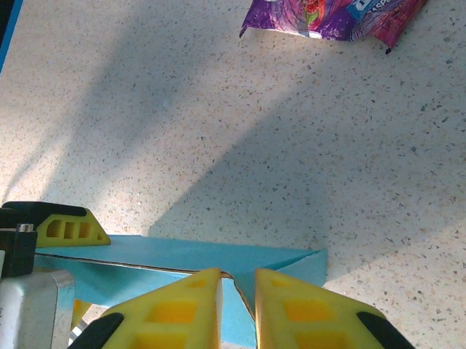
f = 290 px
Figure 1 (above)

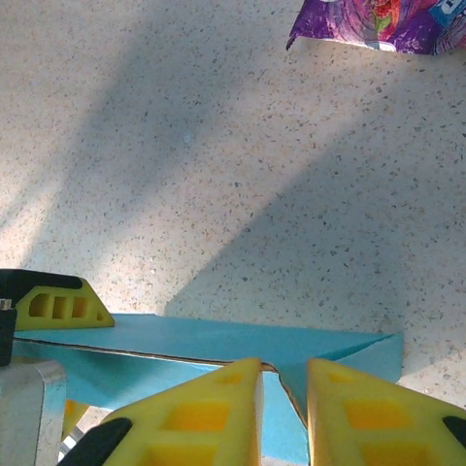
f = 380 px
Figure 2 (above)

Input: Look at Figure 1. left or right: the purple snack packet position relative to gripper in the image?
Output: right
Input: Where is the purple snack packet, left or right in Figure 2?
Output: right
